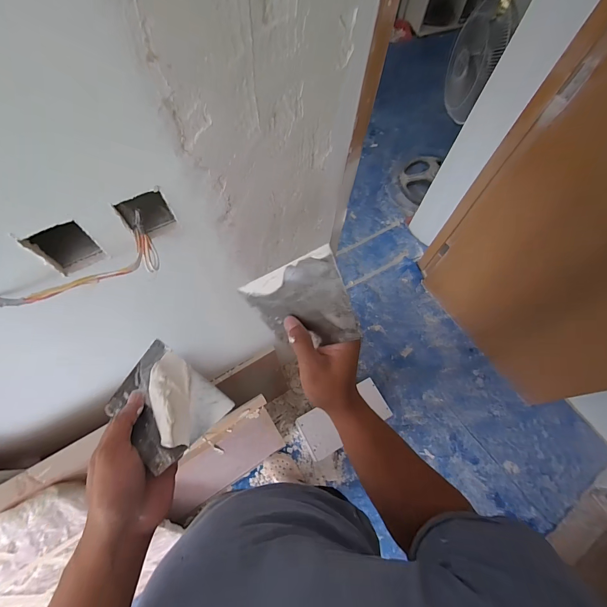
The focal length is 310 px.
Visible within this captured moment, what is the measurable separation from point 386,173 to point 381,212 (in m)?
0.306

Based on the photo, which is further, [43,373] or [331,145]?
[43,373]

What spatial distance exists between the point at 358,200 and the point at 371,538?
5.966 feet

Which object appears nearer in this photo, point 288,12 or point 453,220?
point 288,12

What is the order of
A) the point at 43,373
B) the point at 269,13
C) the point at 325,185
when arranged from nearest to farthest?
the point at 269,13 → the point at 325,185 → the point at 43,373

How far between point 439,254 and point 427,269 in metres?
0.147

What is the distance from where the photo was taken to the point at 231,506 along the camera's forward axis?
42.0 cm

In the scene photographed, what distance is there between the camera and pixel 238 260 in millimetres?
575

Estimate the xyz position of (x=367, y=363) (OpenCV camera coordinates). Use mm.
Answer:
(327, 310, 1576)

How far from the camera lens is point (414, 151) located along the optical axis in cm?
232.6

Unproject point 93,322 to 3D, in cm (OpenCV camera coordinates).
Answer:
(-50.2, 4.5, 73.4)

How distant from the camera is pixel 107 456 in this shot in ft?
0.952

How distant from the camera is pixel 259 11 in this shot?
0.289 m

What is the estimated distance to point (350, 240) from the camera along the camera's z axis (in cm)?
188.2

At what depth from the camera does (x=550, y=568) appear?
22.2cm

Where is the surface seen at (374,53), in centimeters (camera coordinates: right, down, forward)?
(9.2, -32.1, 39.4)

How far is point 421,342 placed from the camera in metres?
1.612

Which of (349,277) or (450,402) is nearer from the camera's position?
(450,402)

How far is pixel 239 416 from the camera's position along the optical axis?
3.164ft

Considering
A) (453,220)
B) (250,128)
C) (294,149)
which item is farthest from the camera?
(453,220)

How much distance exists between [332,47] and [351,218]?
5.425 feet

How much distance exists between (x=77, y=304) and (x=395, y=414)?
136.2 centimetres

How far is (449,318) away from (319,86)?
1.535 metres
